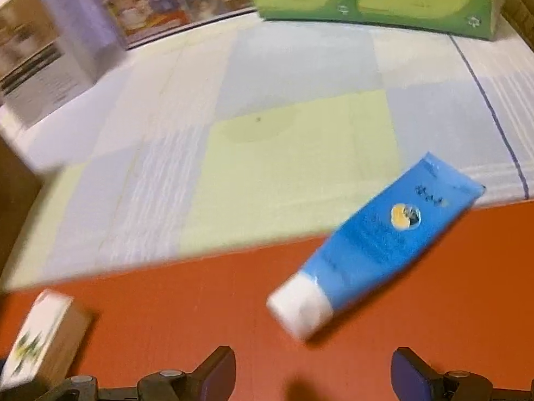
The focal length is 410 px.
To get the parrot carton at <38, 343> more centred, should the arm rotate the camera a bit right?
no

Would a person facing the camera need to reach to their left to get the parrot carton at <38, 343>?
no

